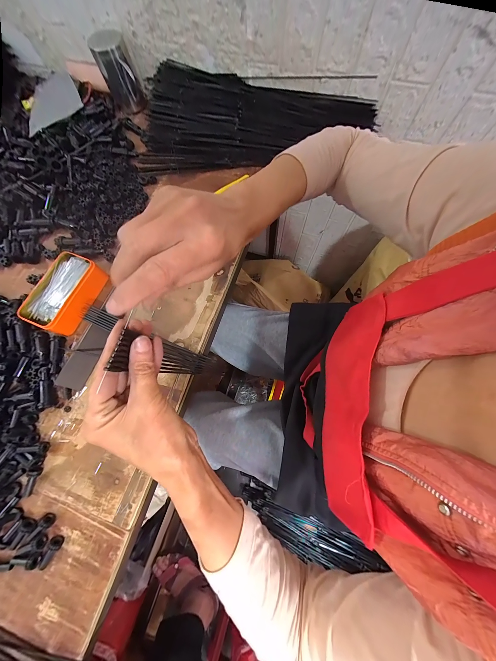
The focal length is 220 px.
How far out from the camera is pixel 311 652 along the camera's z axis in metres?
0.21

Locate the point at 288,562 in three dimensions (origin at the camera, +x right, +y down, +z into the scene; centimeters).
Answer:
(4.7, 27.0, 26.0)

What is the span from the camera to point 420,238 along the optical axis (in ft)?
0.78

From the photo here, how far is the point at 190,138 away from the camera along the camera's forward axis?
0.50 metres

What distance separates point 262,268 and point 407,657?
98.5 cm

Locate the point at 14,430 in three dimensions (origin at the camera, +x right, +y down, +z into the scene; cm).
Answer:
(-36.1, 15.5, 34.5)

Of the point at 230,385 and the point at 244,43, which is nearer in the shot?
the point at 244,43

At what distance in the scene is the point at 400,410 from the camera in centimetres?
20.8

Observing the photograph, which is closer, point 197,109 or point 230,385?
point 197,109

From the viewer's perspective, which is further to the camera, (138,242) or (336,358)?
(336,358)

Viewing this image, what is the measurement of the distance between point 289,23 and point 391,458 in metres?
0.69

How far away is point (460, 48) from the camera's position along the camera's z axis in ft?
1.32

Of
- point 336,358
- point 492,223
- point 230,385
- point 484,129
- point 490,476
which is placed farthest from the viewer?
point 230,385

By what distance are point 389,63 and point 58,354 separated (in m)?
0.81

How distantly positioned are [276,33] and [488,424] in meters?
0.68

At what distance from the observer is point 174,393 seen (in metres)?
0.38

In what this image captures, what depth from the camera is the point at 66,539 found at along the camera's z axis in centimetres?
32.3

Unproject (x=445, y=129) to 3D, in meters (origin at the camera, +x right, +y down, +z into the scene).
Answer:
(0.437, -0.445, 0.496)

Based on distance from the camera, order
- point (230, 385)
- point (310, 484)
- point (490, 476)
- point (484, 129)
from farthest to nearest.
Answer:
point (230, 385), point (484, 129), point (310, 484), point (490, 476)

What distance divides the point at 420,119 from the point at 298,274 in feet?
1.92

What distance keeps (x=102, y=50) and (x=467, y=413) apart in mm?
862

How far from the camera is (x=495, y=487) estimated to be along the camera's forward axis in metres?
0.13

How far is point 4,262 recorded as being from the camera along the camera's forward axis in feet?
1.48
